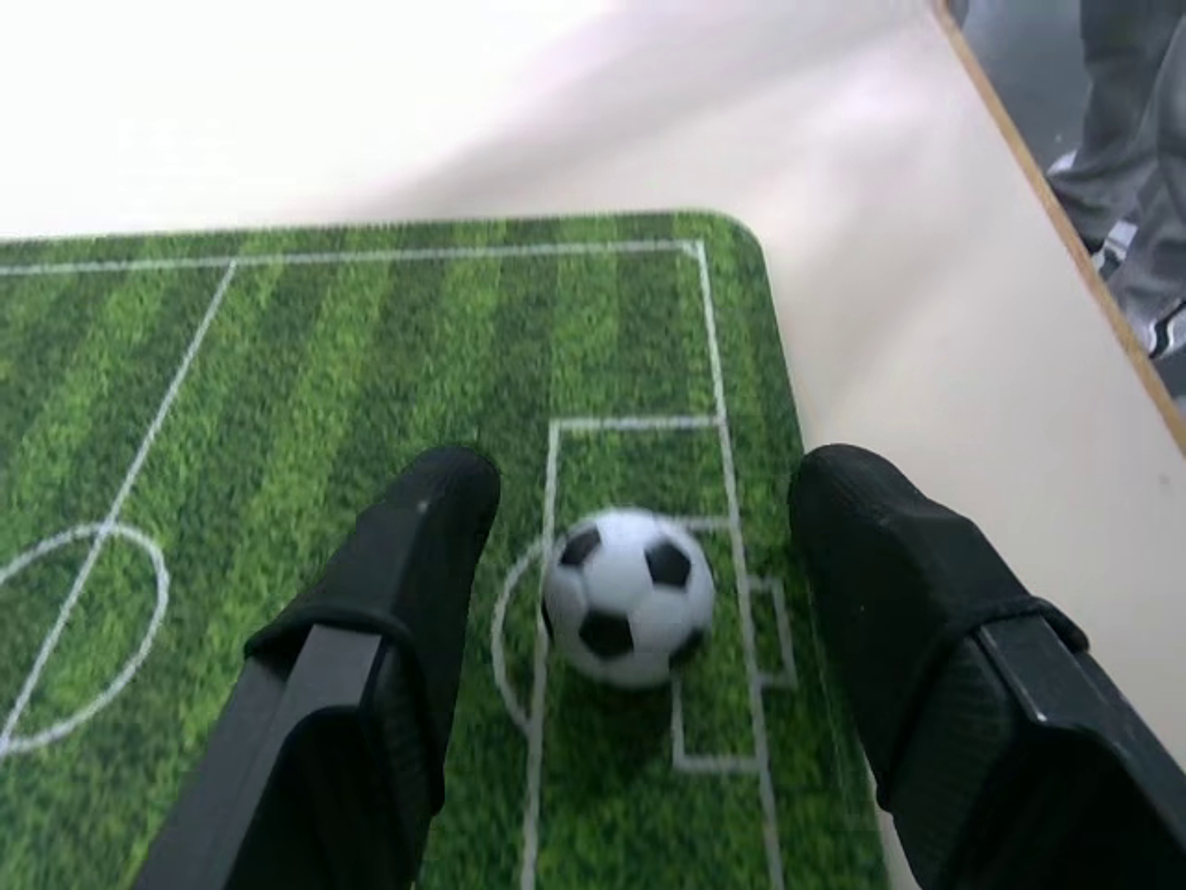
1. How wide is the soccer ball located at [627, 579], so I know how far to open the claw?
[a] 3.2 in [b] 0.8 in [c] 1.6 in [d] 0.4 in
b
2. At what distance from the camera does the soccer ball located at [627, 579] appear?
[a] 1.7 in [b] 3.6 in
b
